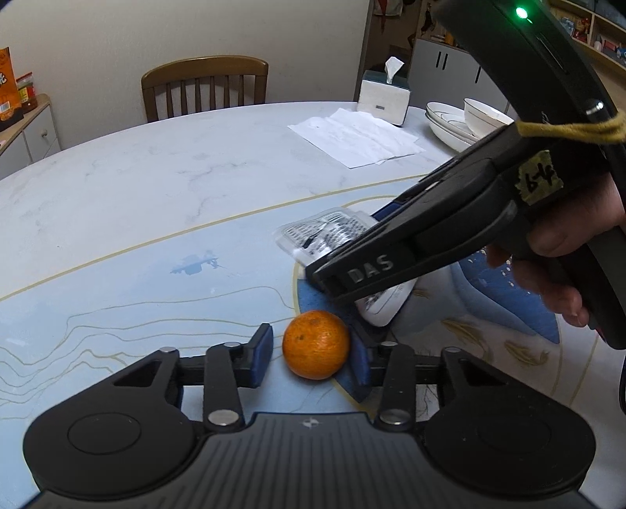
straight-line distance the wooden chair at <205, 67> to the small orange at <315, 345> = 1.061 m
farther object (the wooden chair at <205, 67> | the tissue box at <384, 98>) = the wooden chair
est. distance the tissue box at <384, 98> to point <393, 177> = 0.214 m
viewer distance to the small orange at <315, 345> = 0.134 m
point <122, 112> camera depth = 0.801 m
